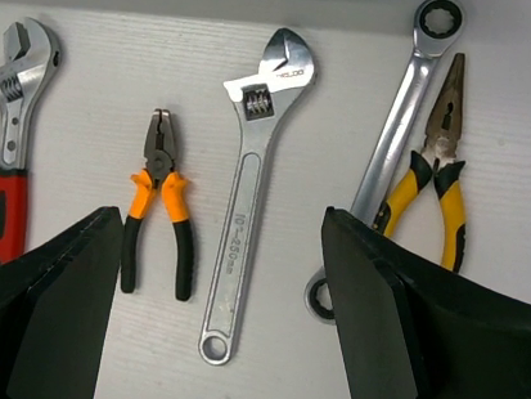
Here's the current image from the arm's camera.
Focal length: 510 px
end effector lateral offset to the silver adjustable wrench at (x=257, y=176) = Right: 2.7 centimetres.
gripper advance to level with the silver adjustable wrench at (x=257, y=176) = 14.0 centimetres.
